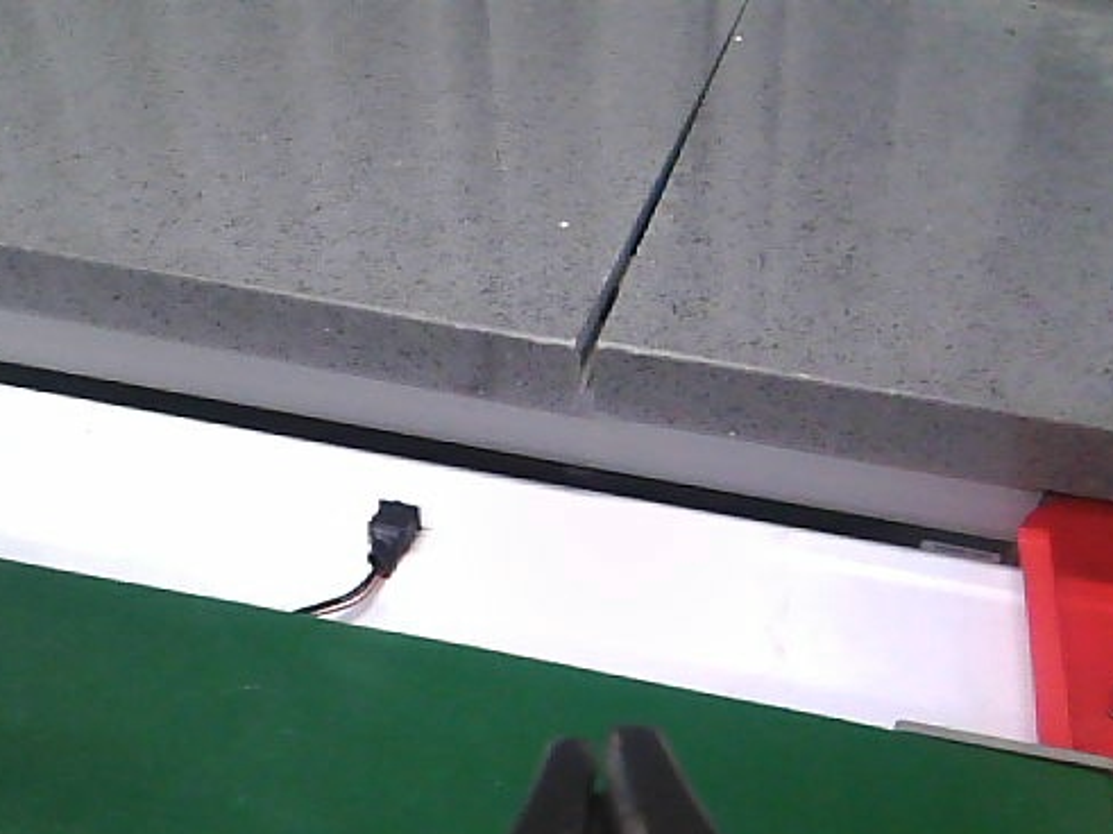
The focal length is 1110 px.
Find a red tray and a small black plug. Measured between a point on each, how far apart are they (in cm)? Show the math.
Red tray: at (1102, 565), depth ≈ 53.1 cm
Small black plug: at (397, 522), depth ≈ 53.6 cm
Difference in the image plane ≈ 33.5 cm
Depth difference = 53.6 − 53.1 = 0.5 cm
Distance = √(difference in the image plane² + depth difference²) = √(33.5² + 0.5²) = 33.5 cm
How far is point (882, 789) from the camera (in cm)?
36.7
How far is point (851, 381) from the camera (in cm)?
49.5
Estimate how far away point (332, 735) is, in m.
0.372
